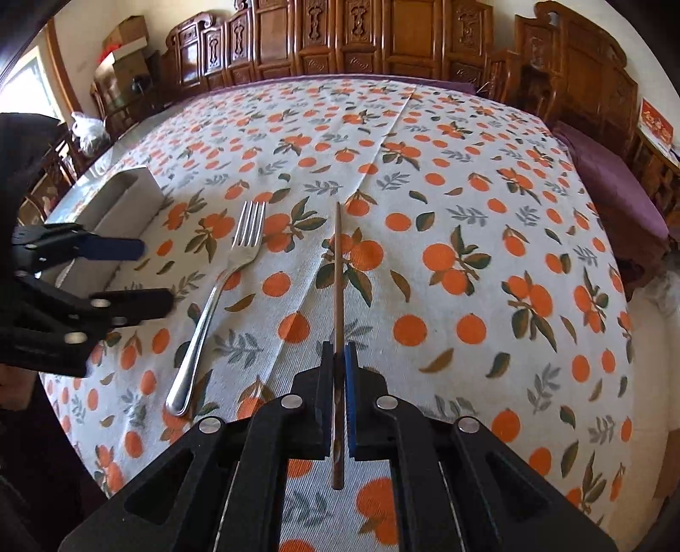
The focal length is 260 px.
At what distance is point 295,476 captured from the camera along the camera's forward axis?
0.12 m

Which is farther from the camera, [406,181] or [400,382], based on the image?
[406,181]

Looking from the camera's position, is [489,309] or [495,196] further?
[495,196]

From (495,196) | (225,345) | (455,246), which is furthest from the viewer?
(495,196)

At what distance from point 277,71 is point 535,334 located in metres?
1.52

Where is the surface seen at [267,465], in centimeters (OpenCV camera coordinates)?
(-1.7, 4.3, 5.1)

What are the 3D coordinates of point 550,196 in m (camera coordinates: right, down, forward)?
(0.243, -0.104, 0.214)

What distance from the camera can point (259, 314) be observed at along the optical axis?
0.17 metres

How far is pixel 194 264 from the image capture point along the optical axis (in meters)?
0.20

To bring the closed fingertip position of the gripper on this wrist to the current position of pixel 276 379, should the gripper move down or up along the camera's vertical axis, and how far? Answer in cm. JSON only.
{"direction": "down", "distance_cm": 1.9}

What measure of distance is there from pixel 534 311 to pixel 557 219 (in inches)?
5.19

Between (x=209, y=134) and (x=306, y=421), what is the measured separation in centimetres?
49.0

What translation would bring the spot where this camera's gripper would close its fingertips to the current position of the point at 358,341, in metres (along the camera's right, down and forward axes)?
(0.011, -0.003, 0.026)

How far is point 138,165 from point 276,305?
0.50 meters

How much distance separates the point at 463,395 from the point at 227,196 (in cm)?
27.6

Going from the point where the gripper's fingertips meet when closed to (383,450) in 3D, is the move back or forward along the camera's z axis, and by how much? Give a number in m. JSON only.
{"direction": "back", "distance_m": 0.064}

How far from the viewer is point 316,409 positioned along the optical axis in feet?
0.26

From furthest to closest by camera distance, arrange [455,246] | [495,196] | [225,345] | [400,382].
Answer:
[495,196] > [455,246] > [225,345] > [400,382]

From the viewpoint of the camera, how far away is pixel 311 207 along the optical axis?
0.733 feet

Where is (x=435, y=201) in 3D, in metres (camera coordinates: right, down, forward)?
(0.087, -0.076, 0.215)

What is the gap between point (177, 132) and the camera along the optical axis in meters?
0.44

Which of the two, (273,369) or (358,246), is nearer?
(273,369)

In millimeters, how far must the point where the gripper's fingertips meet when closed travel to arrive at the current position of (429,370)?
54

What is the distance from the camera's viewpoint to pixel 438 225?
7.85 inches

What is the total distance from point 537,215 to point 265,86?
0.69 m

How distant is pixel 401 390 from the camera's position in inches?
5.38

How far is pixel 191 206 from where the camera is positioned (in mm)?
252
